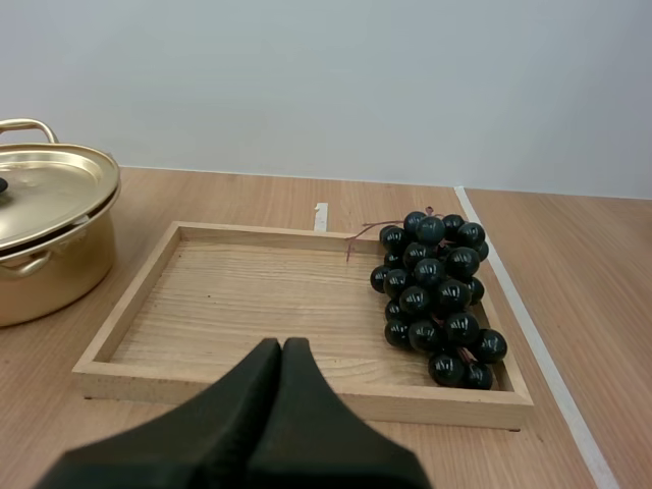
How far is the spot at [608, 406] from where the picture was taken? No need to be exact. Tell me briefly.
25 centimeters.
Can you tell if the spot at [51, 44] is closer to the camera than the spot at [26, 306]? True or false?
false
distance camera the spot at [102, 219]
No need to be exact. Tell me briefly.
29 centimeters or so.
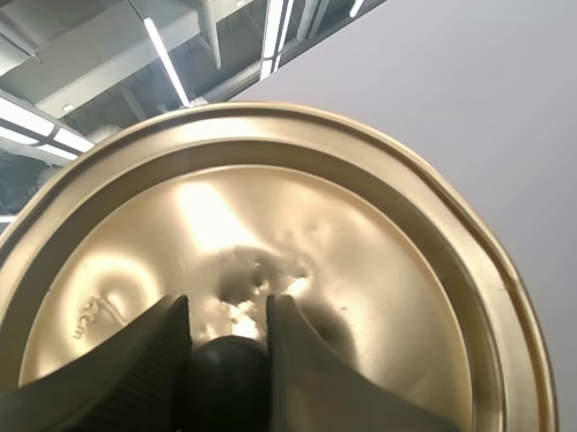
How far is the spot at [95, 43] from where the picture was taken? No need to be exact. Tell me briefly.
221 centimeters.
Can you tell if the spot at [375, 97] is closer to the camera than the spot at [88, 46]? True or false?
true
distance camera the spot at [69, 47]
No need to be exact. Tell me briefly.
213 centimeters or so.
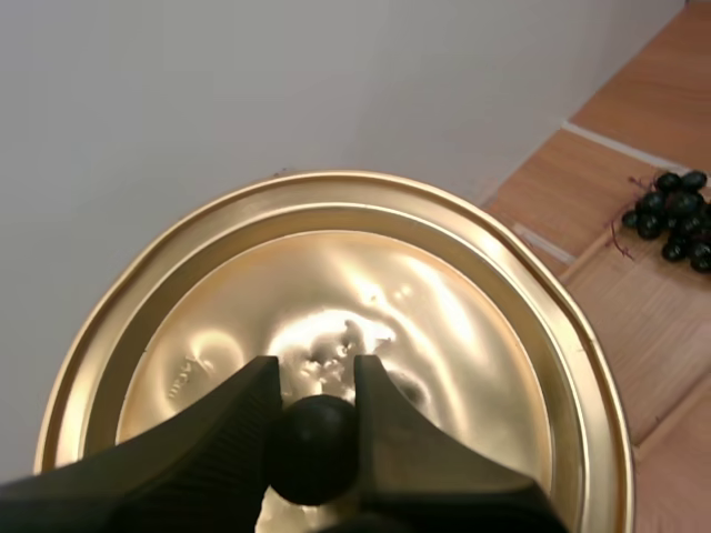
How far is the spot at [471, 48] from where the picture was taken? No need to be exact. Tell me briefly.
40 centimeters.
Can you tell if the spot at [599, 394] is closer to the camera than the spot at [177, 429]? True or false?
false
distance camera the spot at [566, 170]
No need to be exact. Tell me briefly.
56 centimeters or so.
